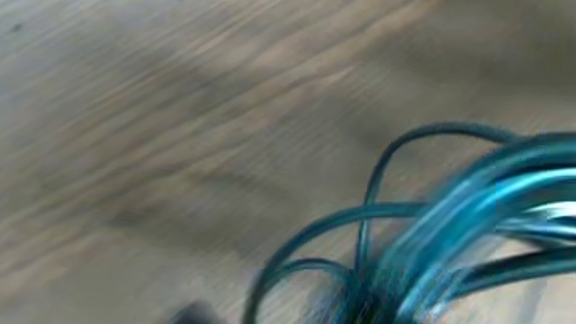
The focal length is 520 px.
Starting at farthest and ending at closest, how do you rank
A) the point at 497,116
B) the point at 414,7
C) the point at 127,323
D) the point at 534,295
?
the point at 414,7 → the point at 497,116 → the point at 534,295 → the point at 127,323

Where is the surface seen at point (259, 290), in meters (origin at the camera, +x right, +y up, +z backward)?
(-0.018, -0.081, -0.332)

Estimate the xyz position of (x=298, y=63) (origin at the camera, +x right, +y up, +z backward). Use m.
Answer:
(0.008, 0.073, -0.388)

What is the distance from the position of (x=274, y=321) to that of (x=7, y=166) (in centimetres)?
20.3

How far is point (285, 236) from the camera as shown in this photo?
0.344m

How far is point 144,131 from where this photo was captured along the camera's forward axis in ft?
1.188

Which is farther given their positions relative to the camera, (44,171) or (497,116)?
(497,116)

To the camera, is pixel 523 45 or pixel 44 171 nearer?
pixel 44 171

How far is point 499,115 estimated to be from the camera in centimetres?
38.4

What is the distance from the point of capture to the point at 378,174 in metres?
0.362

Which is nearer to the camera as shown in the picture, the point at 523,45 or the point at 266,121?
the point at 266,121

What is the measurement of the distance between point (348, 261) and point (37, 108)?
23.7cm

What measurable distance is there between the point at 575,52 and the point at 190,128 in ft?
1.002

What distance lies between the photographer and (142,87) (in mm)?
373

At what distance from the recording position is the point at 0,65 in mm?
371

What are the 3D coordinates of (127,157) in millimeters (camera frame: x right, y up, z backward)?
(-108, 3, -355)

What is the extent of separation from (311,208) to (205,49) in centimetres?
14.3

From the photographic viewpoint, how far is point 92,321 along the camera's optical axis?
0.319m

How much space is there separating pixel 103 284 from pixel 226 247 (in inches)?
3.08

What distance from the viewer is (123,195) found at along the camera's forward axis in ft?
1.135

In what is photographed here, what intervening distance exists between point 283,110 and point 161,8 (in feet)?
0.409

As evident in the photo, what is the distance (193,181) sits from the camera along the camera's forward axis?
0.353 metres

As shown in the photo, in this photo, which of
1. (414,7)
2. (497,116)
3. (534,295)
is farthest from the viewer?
(414,7)
